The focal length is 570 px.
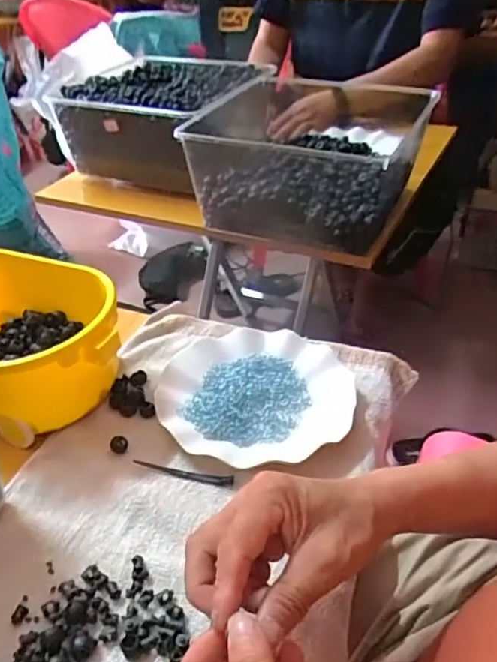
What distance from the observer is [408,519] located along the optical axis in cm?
35.9

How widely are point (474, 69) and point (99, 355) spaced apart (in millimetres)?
1296

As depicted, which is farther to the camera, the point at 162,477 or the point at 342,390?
the point at 342,390

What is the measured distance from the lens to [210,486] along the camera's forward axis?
46.8 centimetres

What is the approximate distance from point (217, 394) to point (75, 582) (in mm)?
212

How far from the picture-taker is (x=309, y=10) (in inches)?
53.41

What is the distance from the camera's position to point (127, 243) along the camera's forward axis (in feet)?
6.192

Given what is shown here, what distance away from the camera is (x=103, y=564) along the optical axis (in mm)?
411

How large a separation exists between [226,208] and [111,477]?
480mm

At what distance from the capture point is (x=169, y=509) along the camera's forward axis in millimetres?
446

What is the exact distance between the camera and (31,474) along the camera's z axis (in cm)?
48.1

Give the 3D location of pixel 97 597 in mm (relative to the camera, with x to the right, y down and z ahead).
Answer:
(-108, 192, 386)

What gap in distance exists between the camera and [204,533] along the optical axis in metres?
0.324

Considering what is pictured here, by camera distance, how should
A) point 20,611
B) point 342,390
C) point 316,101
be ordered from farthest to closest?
point 316,101 → point 342,390 → point 20,611

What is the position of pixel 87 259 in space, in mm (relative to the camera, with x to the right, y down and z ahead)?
(-543, -226, 1926)

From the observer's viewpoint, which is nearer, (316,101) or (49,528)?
(49,528)

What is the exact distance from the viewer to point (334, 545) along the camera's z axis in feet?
1.002

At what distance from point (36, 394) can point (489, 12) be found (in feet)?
5.236

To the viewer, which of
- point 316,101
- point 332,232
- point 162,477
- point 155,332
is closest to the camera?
point 162,477

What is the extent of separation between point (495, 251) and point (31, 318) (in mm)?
1512

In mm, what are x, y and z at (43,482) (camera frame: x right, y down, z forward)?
(-177, 133, 474)

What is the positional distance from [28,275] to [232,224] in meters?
0.327

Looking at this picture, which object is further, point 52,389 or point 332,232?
point 332,232
